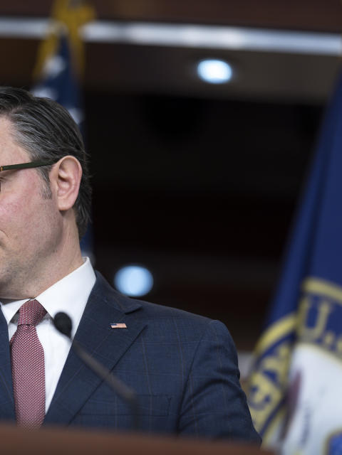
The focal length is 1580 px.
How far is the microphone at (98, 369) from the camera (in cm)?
252.3
